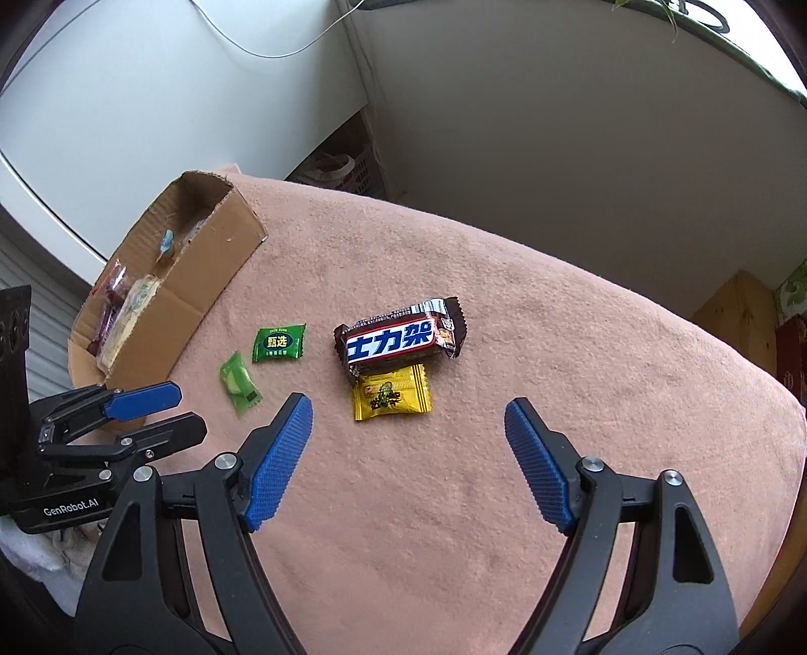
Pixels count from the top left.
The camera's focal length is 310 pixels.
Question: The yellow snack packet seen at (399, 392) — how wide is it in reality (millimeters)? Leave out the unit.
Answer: 23

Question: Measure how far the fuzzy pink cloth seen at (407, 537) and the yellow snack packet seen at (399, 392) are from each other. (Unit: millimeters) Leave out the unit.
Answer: 87

